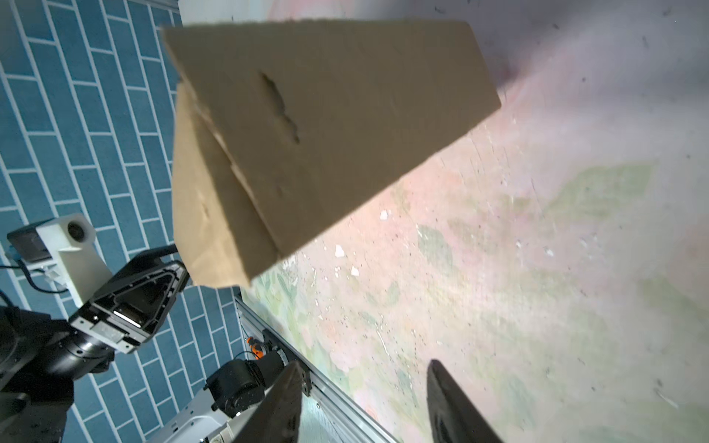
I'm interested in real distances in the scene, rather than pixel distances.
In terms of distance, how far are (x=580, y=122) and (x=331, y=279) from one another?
315 mm

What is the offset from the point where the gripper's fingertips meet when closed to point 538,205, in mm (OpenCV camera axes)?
(126, -66, 79)

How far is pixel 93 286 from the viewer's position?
0.815ft

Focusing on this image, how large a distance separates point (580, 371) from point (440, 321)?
0.354 feet

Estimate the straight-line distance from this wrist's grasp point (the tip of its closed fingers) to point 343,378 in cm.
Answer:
37.5

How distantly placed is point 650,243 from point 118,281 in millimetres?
419

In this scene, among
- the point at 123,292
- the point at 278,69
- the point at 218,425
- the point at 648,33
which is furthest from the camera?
the point at 218,425

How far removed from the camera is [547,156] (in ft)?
0.54

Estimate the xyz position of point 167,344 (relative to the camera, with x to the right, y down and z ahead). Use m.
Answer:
(-0.520, 0.294, 0.680)

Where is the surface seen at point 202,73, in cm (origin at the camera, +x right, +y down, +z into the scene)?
(-3.8, -3.6, 6.2)

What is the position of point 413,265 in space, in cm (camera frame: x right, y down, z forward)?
(5.8, 3.6, 26.4)

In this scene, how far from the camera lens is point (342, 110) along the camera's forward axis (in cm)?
8.3

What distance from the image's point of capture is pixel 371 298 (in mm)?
323

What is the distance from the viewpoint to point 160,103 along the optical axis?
0.61 m

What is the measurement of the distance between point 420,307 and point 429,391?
184mm

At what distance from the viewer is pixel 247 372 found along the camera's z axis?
506mm

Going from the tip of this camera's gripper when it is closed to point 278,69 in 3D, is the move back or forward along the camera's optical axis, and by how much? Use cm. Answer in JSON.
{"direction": "back", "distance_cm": 2.2}

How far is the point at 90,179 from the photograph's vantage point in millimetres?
548

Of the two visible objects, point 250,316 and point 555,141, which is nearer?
point 555,141

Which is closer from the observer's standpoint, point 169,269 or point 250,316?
point 169,269

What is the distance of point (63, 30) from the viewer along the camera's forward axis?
50.2cm

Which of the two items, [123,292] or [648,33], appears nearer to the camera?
[648,33]

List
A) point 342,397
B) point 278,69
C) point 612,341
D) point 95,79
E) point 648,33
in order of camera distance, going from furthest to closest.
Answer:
1. point 95,79
2. point 342,397
3. point 612,341
4. point 648,33
5. point 278,69

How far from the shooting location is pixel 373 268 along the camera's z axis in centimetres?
30.8

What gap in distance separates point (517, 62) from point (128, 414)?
39.70 inches

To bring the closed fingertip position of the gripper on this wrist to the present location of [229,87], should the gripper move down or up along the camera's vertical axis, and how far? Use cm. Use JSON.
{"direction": "up", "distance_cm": 8.5}

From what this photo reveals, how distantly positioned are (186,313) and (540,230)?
835 mm
